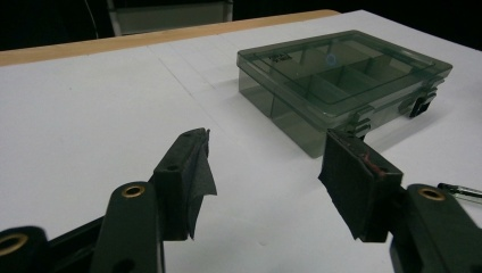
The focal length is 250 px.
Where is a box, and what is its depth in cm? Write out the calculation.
Location: (342, 81)
Edge pixels: (257, 107), (450, 72)
Apparent size = √((450 − 257)² + (107 − 72)²) = 196 px
Physical size ≈ 21.2 cm
Distance from the camera = focal length × physical size ÷ apparent size = 250 × 21.2 ÷ 196 = 27.0 cm
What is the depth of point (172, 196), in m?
0.073
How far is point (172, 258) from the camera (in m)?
0.146
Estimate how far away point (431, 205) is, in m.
0.062
